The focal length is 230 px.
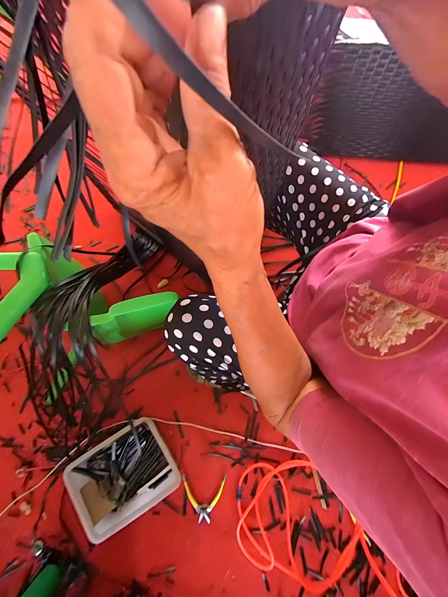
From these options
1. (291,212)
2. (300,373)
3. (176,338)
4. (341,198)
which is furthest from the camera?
(291,212)

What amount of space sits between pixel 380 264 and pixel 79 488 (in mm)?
871

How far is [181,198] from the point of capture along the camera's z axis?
4.09 inches

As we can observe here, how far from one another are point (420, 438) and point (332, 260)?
10.72 inches

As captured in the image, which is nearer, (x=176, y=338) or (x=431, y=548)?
(x=431, y=548)

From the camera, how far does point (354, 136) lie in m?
0.861

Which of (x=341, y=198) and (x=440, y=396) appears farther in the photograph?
(x=341, y=198)

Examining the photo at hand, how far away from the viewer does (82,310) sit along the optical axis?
1.697 ft

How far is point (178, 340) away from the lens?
38.2cm

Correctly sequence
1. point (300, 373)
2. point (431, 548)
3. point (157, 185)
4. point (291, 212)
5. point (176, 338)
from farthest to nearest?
point (291, 212), point (176, 338), point (300, 373), point (431, 548), point (157, 185)

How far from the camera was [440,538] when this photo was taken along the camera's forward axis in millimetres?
123

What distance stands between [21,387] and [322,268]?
37.90 inches

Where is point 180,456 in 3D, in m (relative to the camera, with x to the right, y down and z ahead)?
(-0.129, 0.466, 0.689)

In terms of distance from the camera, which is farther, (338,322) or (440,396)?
(338,322)

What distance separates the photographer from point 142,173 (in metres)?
0.096

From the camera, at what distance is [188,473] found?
68.4 cm

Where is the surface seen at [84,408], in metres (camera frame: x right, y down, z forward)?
(-0.431, 0.341, 0.719)

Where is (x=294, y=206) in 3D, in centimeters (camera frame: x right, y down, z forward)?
(14.3, -18.6, 47.0)

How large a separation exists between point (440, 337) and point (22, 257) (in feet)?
2.218

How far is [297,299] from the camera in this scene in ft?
1.321

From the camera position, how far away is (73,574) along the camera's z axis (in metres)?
0.616

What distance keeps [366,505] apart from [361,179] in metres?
1.045

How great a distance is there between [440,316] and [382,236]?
6.74 inches
